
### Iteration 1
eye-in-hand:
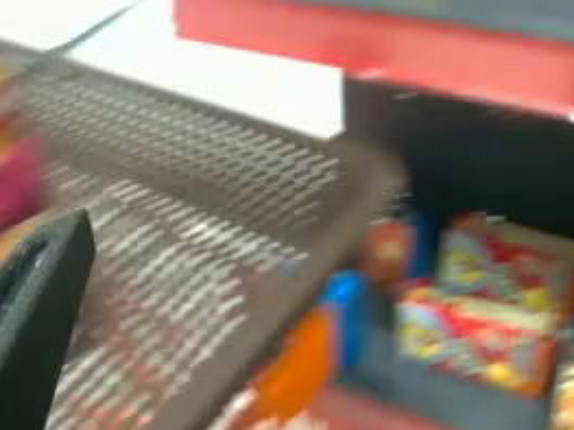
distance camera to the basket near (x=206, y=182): 19.2 inches

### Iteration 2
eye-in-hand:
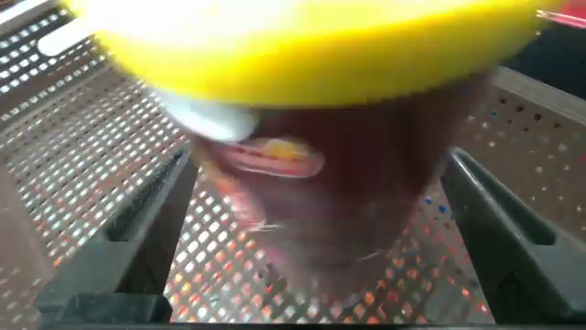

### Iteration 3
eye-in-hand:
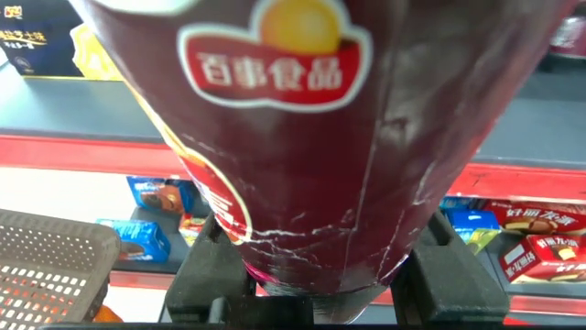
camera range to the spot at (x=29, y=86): 14.8 inches
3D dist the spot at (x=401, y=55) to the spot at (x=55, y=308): 16.5 inches
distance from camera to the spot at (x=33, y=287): 13.0 inches

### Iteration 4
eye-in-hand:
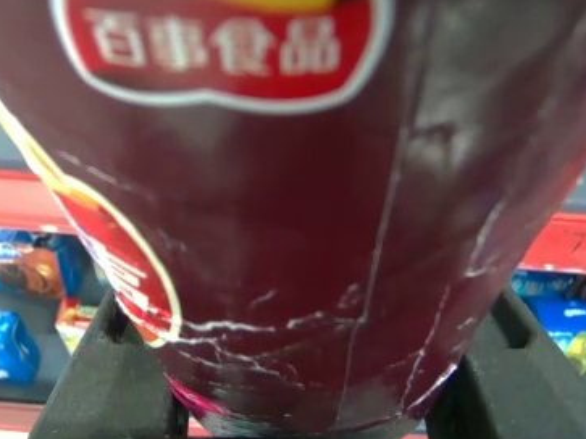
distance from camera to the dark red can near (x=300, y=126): 1.5 inches
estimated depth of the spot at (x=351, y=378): 2.7 inches
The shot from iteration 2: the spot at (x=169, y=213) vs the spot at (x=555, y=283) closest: The spot at (x=555, y=283)
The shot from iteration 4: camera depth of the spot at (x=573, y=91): 1.6 inches

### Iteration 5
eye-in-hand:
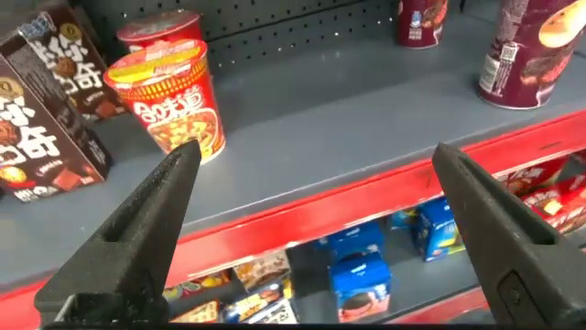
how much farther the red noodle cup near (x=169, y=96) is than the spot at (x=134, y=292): 7.1 inches
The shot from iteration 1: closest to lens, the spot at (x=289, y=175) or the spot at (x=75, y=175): The spot at (x=289, y=175)

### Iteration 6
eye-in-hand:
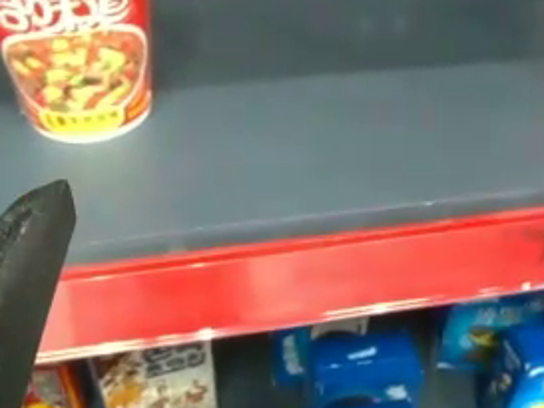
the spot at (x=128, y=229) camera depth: 10.6 inches
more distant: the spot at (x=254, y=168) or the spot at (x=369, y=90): The spot at (x=369, y=90)
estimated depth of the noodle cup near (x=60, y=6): 10.9 inches
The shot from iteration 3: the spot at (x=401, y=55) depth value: 1.3 inches
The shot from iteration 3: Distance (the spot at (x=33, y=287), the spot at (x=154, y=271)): 11.6 inches
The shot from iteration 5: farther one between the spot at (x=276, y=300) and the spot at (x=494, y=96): The spot at (x=276, y=300)
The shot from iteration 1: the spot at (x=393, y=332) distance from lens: 28.9 inches
